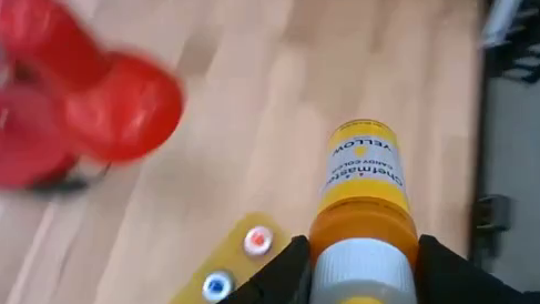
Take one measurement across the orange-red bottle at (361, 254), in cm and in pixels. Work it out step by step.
Actual size ~ 2.8 cm
Endpoints: (311, 254), (416, 254)
Apparent size = 416 - 311 = 105 px
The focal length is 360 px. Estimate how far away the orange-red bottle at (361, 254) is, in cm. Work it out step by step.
Distance from the camera = focal length * actual size / apparent size = 360 * 2.8 / 105 = 9.6 cm
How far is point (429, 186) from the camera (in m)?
0.550
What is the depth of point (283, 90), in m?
0.555
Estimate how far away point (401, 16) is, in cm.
63.6
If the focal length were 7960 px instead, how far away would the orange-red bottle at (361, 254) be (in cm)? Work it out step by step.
Distance from the camera = focal length * actual size / apparent size = 7960 * 2.8 / 105 = 212.3 cm
